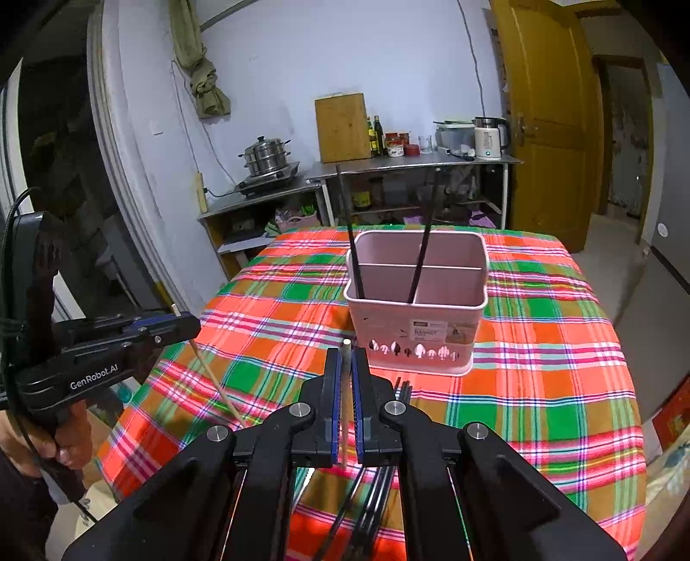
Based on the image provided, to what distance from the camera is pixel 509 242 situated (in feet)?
1.659

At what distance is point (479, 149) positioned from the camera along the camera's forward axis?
3.724ft

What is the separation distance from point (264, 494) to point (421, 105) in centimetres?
185.3

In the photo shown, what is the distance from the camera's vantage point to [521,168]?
118.9 centimetres

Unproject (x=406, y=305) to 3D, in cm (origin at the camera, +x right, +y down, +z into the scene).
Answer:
(6.1, 1.6, 25.0)

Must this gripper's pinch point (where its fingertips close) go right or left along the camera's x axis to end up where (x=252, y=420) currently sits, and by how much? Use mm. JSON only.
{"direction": "left", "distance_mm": 113}

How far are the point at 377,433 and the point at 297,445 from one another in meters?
0.024

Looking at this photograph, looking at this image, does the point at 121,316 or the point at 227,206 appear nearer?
the point at 121,316

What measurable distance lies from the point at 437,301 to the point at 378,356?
99 millimetres

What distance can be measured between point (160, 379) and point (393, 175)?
1.607m

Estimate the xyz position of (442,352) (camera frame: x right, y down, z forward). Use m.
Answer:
(0.113, 0.071, 0.281)

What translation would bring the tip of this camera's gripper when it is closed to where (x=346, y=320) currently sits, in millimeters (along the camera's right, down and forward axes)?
(5, 11, 273)

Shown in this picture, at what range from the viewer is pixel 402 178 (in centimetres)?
155.5

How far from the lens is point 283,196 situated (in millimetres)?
1369

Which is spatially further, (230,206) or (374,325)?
(230,206)

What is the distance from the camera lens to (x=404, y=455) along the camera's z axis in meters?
0.062

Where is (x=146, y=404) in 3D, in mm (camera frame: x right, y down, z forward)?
(-319, 187, 315)

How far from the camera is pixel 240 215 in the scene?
1.520 m

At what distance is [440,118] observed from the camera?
137.7 centimetres

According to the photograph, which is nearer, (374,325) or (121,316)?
(121,316)

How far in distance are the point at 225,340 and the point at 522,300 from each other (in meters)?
0.489

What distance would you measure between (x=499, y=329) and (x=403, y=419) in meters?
0.319

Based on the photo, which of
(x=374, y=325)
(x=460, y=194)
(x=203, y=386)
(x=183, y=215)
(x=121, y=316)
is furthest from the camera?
(x=460, y=194)

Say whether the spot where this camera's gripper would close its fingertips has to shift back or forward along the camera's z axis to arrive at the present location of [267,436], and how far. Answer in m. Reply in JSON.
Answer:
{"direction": "back", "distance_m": 0.063}

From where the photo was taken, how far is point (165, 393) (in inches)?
13.06

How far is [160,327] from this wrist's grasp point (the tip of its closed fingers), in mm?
131

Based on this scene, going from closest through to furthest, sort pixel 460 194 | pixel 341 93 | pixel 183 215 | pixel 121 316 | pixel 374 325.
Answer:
1. pixel 121 316
2. pixel 374 325
3. pixel 183 215
4. pixel 341 93
5. pixel 460 194
